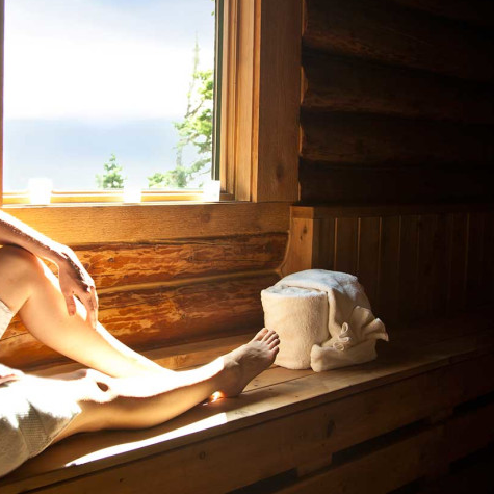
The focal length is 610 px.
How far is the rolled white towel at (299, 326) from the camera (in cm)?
226.4
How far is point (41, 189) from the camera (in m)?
2.115
